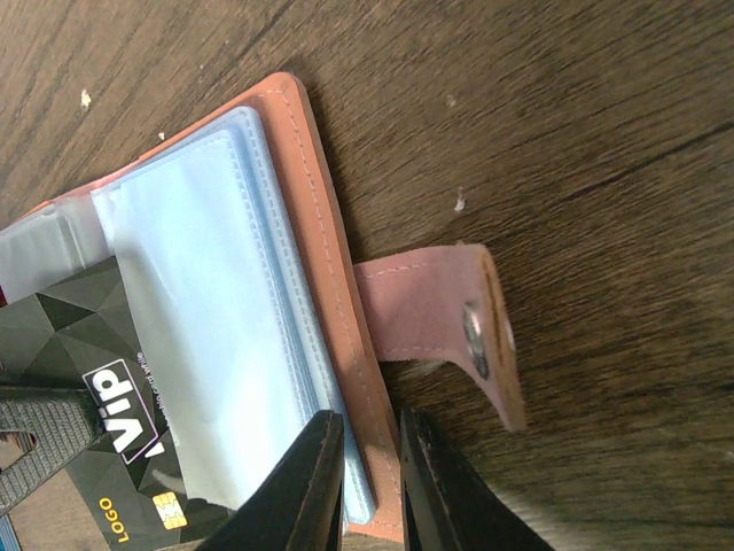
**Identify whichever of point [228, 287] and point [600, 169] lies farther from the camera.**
point [228, 287]

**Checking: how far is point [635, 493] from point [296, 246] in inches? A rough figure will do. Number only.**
3

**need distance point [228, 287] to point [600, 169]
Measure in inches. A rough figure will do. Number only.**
3

